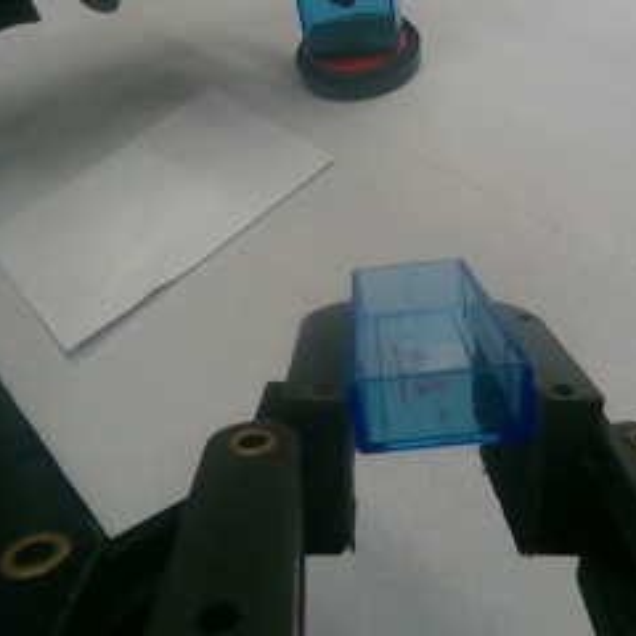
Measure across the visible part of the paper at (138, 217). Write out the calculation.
Real span ≈ 14.5 cm
Edges: (23, 295), (275, 127)
Apparent span = √((275 - 23)² + (295 - 127)²) = 303 px
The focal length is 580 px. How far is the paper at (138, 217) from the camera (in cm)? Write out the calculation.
Distance from the camera = focal length · real span / apparent span = 580 · 14.5 / 303 = 27.8 cm
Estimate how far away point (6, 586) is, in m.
0.051
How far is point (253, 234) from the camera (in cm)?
25.9
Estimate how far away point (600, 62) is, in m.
0.297
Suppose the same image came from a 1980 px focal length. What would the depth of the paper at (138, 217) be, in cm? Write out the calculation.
Distance from the camera = focal length · real span / apparent span = 1980 · 14.5 / 303 = 94.8 cm
